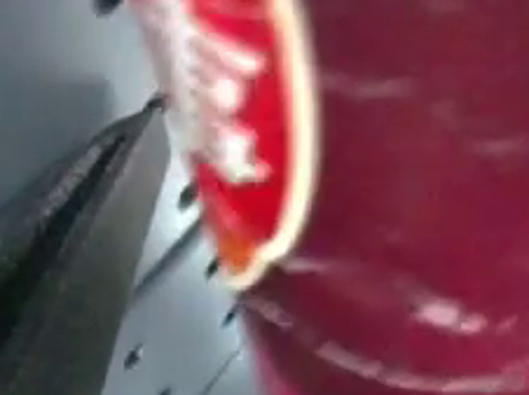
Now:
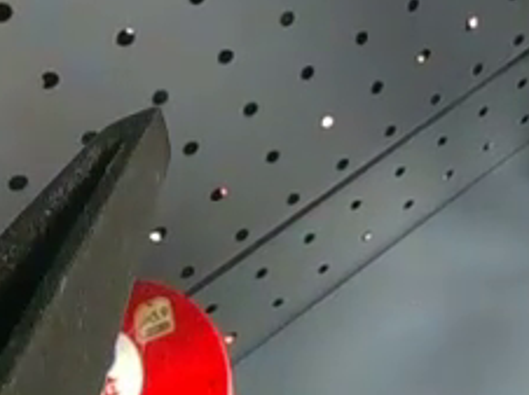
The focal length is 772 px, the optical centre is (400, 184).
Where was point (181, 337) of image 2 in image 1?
out of view
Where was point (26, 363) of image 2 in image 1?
on the gripper
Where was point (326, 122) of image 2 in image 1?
out of view
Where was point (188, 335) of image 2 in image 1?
out of view
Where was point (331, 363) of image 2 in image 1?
out of view
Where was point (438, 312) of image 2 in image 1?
out of view
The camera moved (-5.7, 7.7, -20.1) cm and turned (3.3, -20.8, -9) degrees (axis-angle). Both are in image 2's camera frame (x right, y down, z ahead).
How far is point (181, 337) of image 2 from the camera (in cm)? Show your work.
In image 1: out of view, so can't triangulate
Depth ~ 19.7 cm
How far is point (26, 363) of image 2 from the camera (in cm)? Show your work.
In image 1: it moves with the camera, so can't triangulate
Depth ~ 8.0 cm
